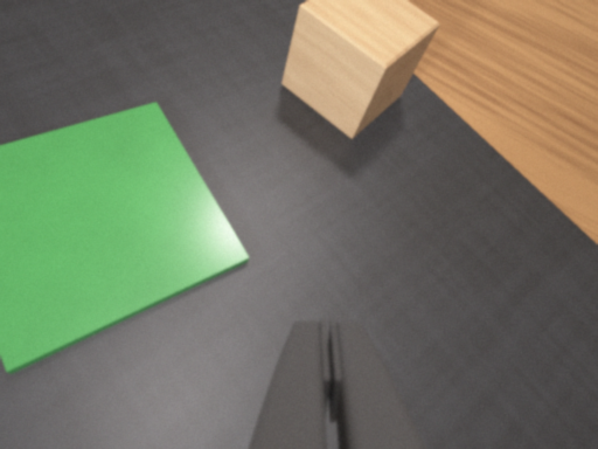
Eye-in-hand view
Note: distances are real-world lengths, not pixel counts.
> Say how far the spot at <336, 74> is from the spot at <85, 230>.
5 inches
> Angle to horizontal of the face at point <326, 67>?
90°
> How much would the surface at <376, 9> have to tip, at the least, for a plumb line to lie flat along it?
90°
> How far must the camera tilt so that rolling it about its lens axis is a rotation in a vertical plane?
59°
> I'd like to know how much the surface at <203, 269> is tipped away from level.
1°
